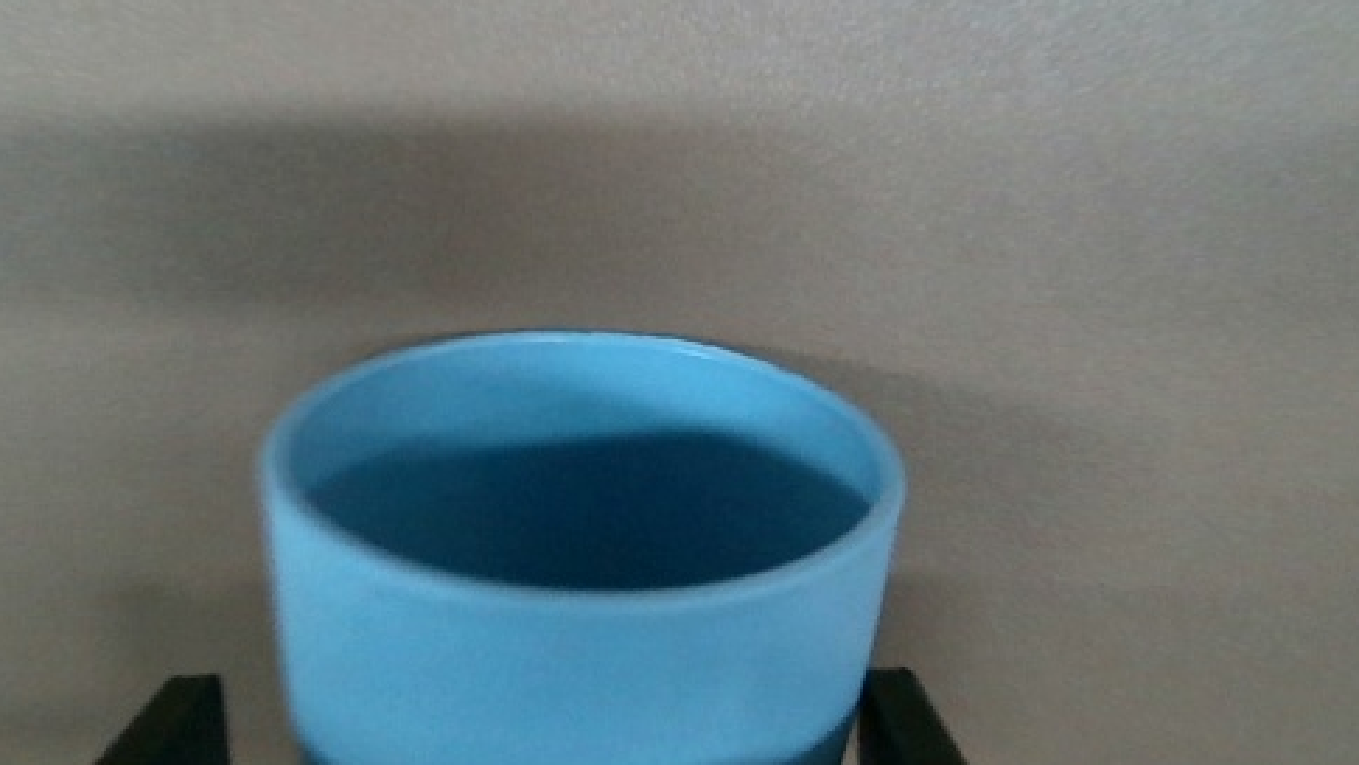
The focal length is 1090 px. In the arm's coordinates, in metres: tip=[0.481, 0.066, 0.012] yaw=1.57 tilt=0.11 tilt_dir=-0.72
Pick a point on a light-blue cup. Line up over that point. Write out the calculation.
Light-blue cup: pixel (584, 561)
Where the gripper would land: (546, 701)
Offset right in the image ~ 0.004 m
Offset up in the image ~ 0.014 m
Image right, in the arm's axes = (cos(yaw), sin(yaw)) = (cos(1.57), sin(1.57)) = (0.001, 1.000)
Image up, in the arm's axes = (-sin(yaw), cos(yaw)) = (-1.000, 0.001)
Move = offset right * image right + offset up * image up = 0.004 * (0.001, 1.000) + 0.014 * (-1.000, 0.001) = (-0.014, 0.004) m
Goal = tip + move = (0.481, 0.066) + (-0.014, 0.004) = (0.467, 0.070) m
Length of the move = sqrt((-0.014)**2 + 0.004**2) = 0.015 m
Lined up before the move (within 0.02 m)? 0.015 < 0.02, so yes
